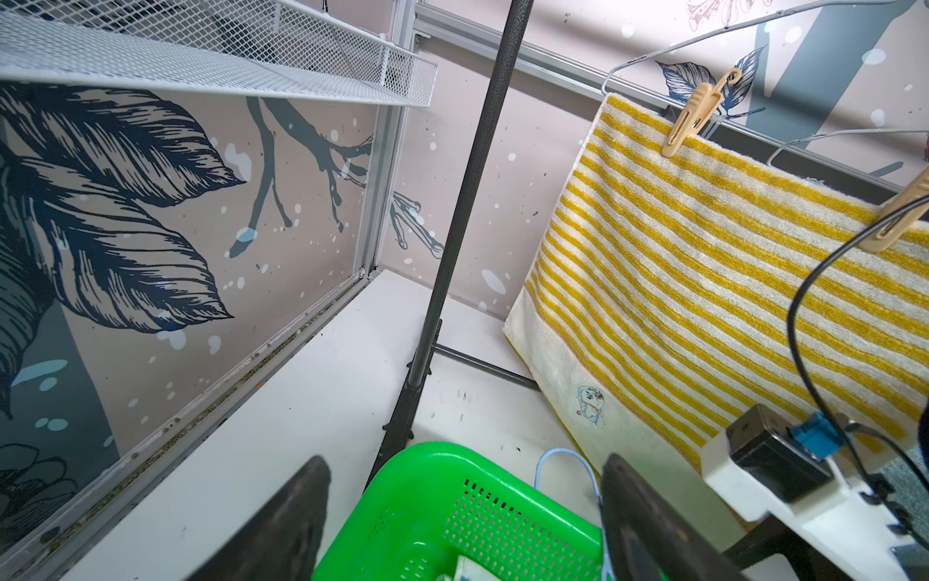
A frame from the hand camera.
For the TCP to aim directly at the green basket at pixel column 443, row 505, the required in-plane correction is 1.8 centimeters to the left and 21.6 centimeters down.
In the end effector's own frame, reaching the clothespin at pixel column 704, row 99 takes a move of 20.5 centimeters to the right, 9.4 centimeters up and 25.0 centimeters forward.
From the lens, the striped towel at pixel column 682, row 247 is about 29.8 centimeters away.
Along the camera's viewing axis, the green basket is 29.9 centimeters out.
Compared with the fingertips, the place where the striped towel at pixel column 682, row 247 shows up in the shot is higher.
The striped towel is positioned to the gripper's right.
